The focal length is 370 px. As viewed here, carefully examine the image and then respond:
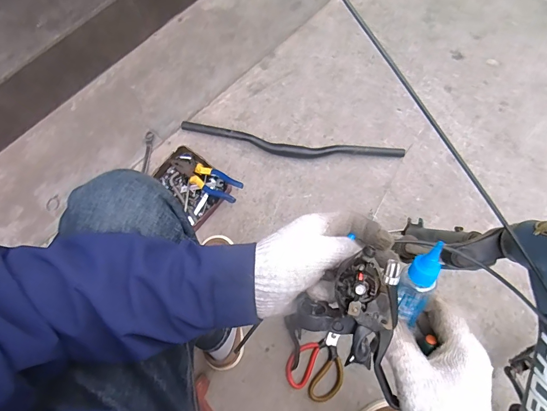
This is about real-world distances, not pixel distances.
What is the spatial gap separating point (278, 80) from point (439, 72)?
439 mm

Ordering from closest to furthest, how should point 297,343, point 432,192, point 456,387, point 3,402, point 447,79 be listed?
point 3,402 → point 456,387 → point 297,343 → point 432,192 → point 447,79

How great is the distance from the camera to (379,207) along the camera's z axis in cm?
87.5

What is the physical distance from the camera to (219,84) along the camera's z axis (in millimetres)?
959

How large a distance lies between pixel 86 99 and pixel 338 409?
0.95m

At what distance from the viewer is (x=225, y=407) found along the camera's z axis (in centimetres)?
77.1

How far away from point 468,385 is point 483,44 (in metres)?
0.98

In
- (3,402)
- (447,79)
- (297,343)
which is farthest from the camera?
(447,79)

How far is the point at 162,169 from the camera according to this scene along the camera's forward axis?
2.845 feet

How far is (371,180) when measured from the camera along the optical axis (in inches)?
34.65

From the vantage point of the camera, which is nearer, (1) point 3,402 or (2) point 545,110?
(1) point 3,402

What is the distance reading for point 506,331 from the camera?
2.637 feet

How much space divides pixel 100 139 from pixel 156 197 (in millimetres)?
623

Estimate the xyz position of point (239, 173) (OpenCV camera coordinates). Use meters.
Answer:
(-0.082, -0.079, 0.899)

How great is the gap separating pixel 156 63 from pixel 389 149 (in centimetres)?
64.4

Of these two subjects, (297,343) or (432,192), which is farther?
(432,192)

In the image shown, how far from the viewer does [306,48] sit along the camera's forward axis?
0.95m

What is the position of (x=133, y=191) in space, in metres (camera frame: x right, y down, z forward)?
(-0.147, -0.014, 0.388)

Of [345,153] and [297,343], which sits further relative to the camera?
[345,153]

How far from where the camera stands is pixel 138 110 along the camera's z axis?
0.93 m

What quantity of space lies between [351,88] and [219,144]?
373mm

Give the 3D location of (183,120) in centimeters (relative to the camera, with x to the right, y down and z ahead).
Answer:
(-22.3, -21.2, 92.0)

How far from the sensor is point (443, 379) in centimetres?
29.7
